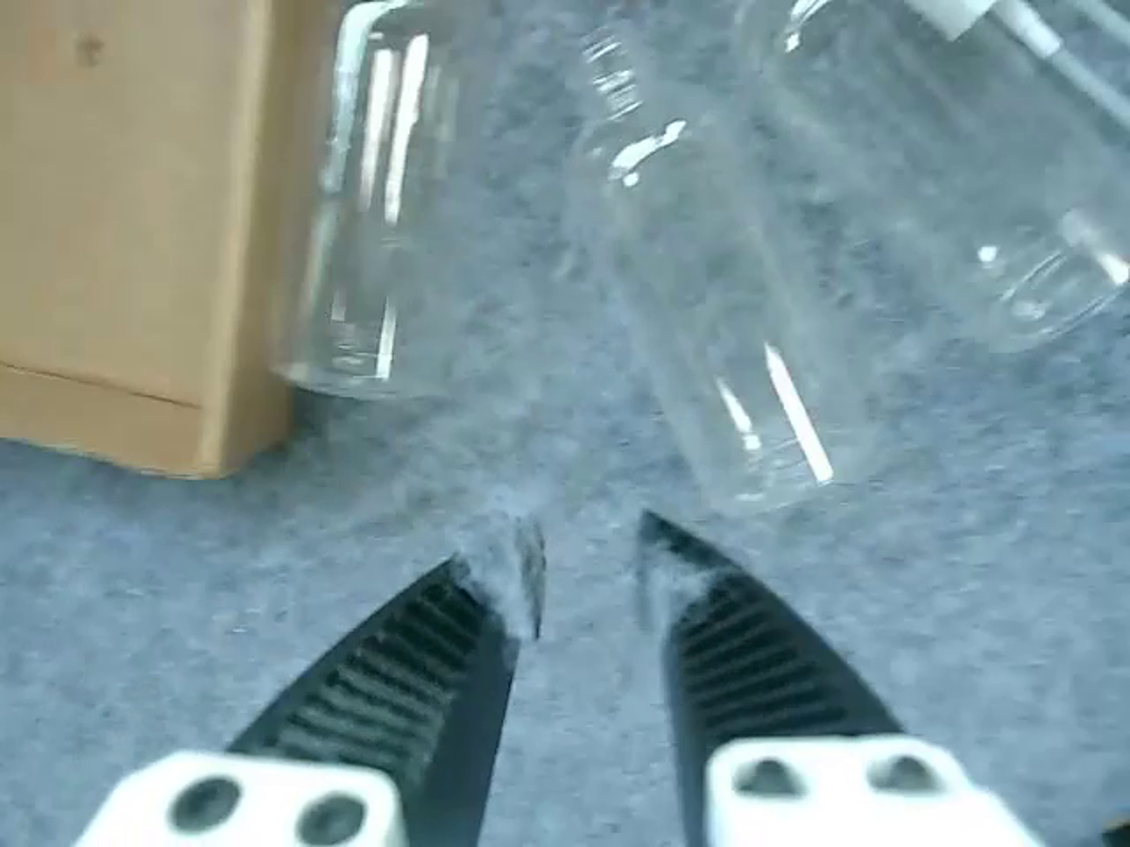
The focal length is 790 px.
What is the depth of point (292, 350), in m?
0.212
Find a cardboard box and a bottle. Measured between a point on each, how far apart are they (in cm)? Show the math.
Cardboard box: at (159, 119), depth ≈ 20.9 cm
Bottle: at (760, 392), depth ≈ 20.7 cm
Difference in the image plane ≈ 17.2 cm
Depth difference = 20.9 − 20.7 = 0.2 cm
Total distance = √(difference in the image plane² + depth difference²) = √(17.2² + 0.2²) = 17.2 cm
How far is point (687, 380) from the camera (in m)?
0.209
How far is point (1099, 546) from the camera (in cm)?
20.6
